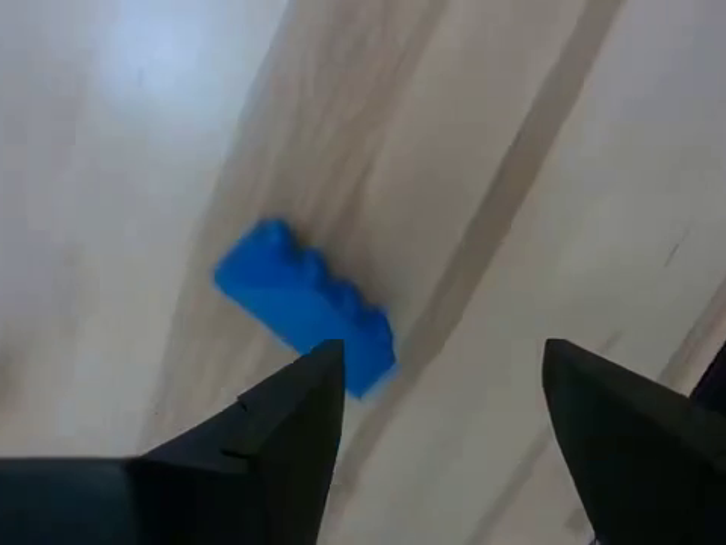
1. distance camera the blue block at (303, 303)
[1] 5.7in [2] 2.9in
1
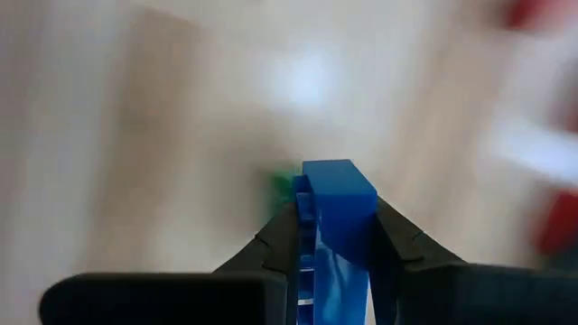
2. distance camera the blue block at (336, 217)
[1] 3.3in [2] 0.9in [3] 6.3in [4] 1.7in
1
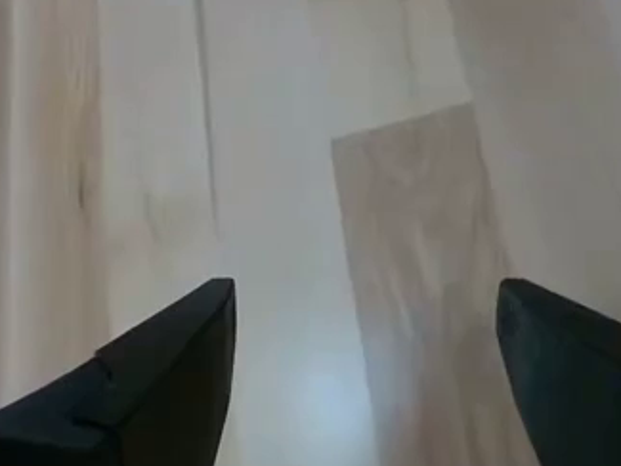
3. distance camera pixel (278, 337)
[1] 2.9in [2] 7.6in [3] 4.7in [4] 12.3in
2
